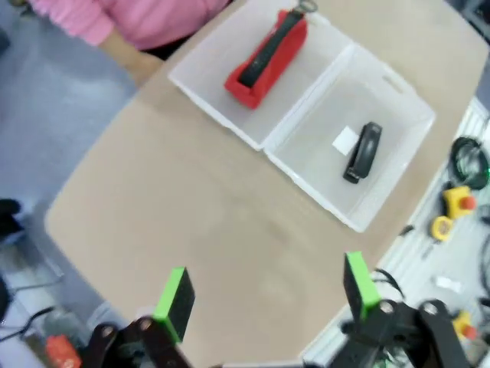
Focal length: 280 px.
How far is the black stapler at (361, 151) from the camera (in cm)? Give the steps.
Real size ≈ 3.9 cm
Endpoints: (354, 149), (374, 157)
Size in the image = √((374 - 354)² + (157 - 149)²) = 22 px
Distance from the camera = focal length × real size / size in the image = 280 × 3.9 / 22 = 49.6 cm
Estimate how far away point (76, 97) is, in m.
1.487
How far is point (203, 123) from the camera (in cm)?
52.1
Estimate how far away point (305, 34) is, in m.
0.498
